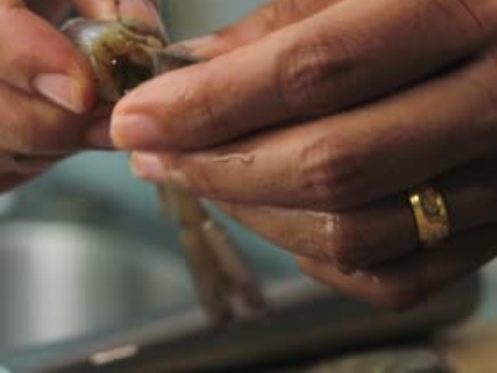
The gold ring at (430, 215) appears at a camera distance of 46.3 cm.
